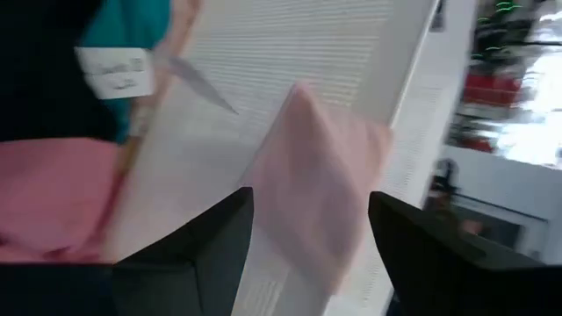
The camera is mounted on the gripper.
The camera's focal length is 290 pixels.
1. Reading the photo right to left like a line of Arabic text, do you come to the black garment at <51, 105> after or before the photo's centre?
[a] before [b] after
[b]
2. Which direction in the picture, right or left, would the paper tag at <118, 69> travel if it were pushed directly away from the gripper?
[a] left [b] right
[a]
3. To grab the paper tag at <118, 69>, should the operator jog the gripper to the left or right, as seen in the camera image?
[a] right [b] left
[b]
